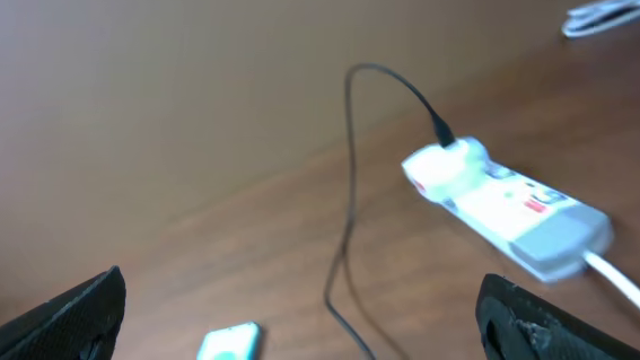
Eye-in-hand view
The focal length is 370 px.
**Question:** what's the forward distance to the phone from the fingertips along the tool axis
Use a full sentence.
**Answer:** Only counting the approach direction, the phone is forward of the fingertip plane by 18 centimetres.

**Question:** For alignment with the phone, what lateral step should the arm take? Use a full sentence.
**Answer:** With respect to the gripper tips, the lateral displacement of the phone is 7 centimetres left.

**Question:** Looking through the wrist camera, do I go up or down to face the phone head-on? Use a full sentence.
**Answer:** To be aimed dead at the phone, I should move in my camera view down.

